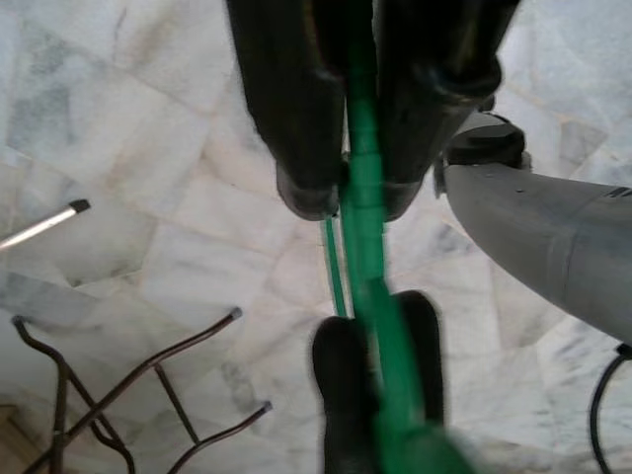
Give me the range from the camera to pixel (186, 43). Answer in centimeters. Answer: Depth: 68.0 centimeters.
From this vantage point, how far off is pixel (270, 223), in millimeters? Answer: 869 millimeters or so.
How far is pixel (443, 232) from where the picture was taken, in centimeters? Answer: It's 87.8 centimeters away.
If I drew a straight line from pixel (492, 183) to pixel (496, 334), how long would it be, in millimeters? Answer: Around 875 millimeters, point to point.
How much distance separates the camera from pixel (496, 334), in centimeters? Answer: Looks like 104.3 centimeters.
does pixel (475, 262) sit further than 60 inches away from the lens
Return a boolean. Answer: False
